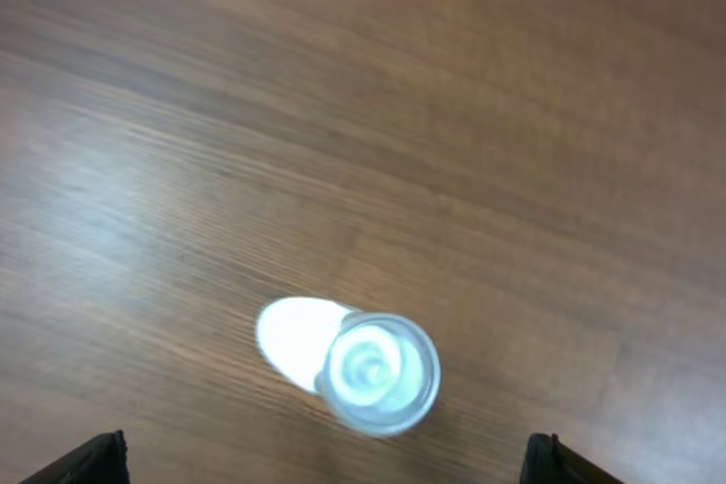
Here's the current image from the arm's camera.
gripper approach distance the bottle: 2 inches.
